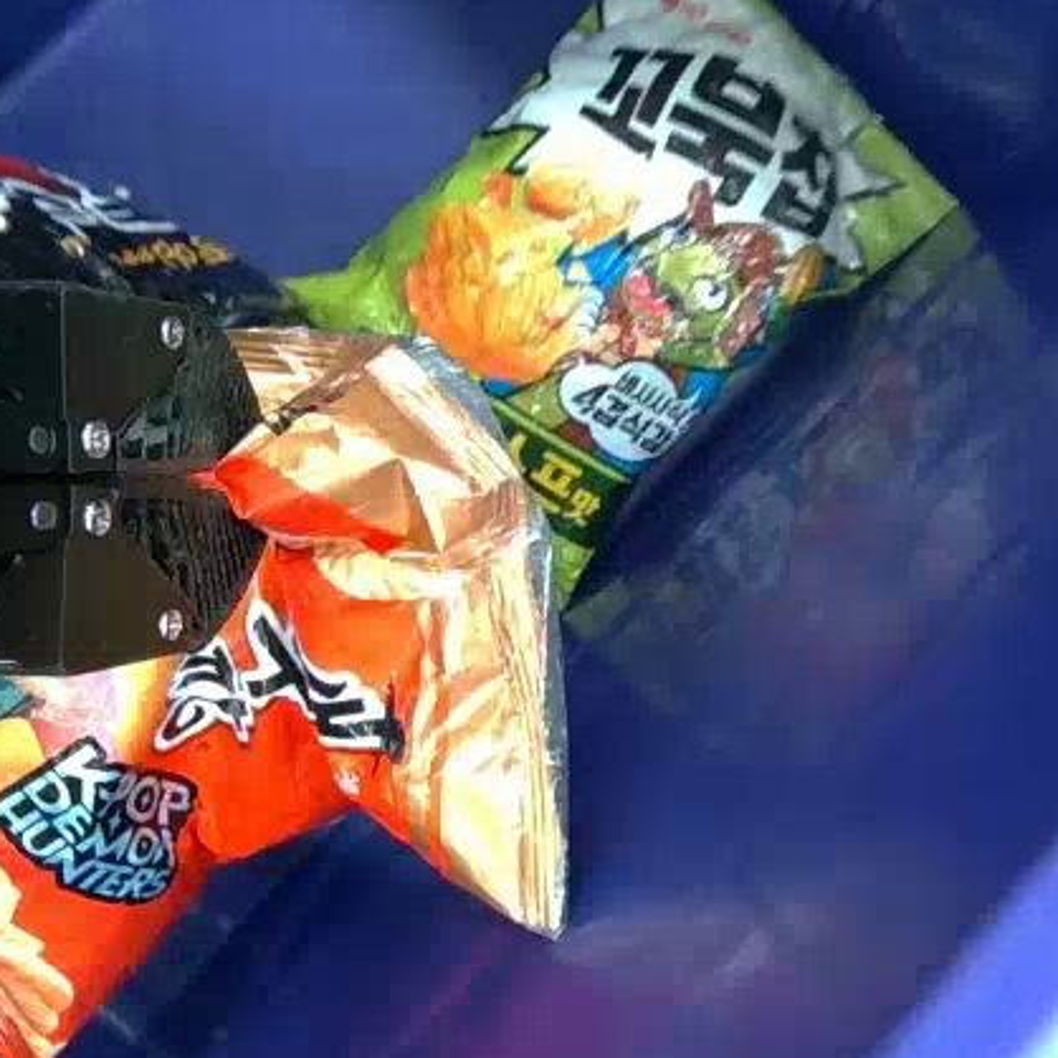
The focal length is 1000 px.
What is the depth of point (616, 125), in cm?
36.0
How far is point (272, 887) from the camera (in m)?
0.367
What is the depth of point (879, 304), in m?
0.346
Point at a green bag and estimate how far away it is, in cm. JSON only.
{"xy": [666, 251], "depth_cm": 35.6}
